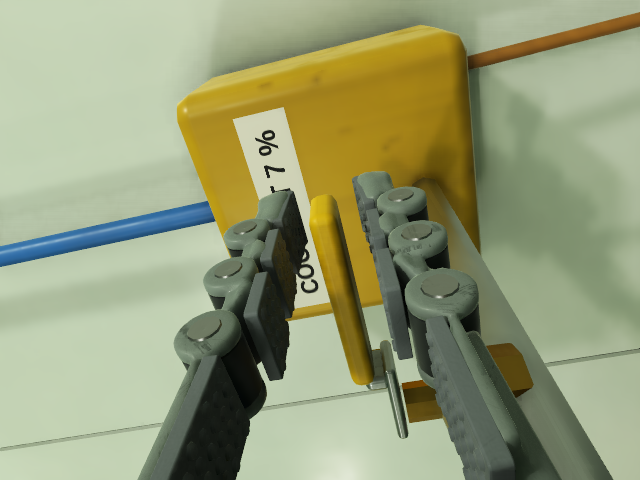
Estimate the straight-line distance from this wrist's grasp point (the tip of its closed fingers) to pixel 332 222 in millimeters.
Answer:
31

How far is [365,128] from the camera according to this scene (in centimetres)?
29.5

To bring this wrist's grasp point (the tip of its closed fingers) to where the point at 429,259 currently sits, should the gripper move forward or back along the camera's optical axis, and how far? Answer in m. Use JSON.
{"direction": "back", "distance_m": 0.041}

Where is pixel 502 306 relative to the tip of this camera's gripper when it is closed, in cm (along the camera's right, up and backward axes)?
(7.2, -3.0, -3.2)

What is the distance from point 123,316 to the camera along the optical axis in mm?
501

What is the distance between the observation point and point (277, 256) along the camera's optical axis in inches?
4.93

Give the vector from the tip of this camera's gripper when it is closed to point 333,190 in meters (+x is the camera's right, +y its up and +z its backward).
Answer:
(0.006, 0.033, -0.167)

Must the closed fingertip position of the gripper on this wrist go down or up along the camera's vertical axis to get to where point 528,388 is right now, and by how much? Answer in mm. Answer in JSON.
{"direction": "down", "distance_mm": 51}

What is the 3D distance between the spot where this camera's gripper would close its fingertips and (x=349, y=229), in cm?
18.2

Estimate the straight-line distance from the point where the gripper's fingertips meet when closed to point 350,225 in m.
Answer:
0.18

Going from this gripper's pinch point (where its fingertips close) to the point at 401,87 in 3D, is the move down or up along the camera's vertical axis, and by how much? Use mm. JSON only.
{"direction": "up", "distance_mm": 95}

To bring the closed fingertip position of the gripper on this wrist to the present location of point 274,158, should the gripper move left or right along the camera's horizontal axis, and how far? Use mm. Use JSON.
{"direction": "left", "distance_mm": 35}

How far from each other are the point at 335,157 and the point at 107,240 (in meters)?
0.22

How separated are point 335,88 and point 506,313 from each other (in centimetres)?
17.7

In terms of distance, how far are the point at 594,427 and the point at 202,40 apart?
649 mm

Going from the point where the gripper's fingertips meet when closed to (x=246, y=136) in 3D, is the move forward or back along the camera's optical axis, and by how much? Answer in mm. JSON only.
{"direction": "forward", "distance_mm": 148}

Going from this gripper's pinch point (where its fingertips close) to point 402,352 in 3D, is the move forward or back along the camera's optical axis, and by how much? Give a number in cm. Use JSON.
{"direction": "back", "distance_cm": 4.4}

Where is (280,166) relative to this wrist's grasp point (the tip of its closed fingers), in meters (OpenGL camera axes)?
(-0.031, 0.049, -0.158)

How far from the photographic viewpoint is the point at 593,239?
1.460 ft

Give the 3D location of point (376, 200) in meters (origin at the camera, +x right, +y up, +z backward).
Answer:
(0.018, 0.012, -0.139)
